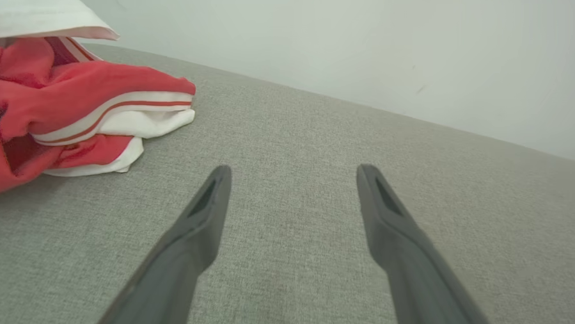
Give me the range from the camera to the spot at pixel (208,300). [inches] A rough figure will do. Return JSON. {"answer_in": 7}
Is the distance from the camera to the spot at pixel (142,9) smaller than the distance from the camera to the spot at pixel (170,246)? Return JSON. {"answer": false}
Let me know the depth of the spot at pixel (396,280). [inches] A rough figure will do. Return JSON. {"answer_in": 3}
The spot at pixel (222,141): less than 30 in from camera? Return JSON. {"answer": true}
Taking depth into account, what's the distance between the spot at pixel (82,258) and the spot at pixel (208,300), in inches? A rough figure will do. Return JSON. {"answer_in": 3}
